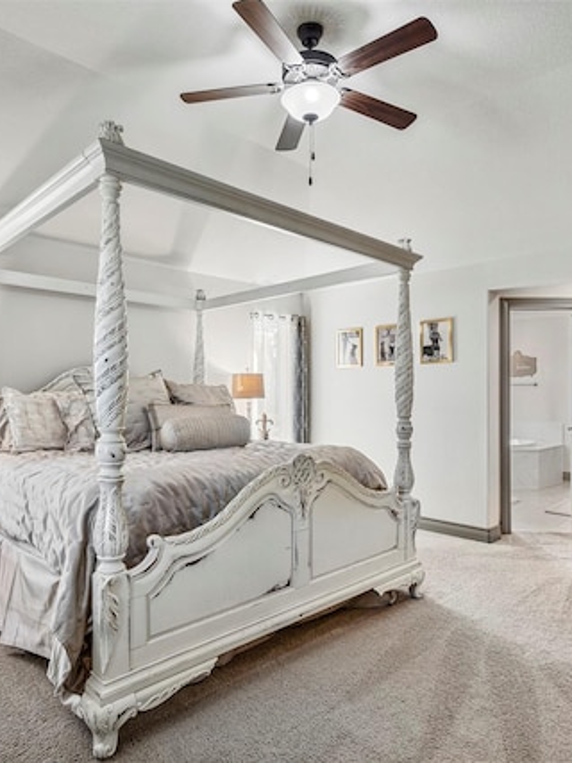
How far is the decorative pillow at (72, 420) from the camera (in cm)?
343.8
